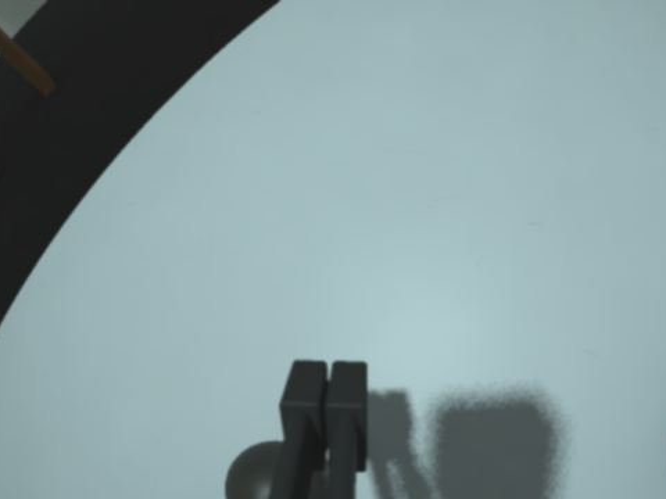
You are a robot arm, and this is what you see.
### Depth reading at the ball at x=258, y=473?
12.3 centimeters.

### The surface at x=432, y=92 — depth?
20.0 centimeters.

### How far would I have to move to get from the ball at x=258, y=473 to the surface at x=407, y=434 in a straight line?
6.0 centimeters.

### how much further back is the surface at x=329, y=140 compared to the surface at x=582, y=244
5.2 centimeters.

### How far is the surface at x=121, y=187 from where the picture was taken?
23.9 centimeters.

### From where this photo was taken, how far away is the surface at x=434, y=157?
18.6 centimeters.

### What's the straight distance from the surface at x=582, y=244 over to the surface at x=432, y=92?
10.9 centimeters.

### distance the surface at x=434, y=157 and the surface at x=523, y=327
8.9 centimeters.

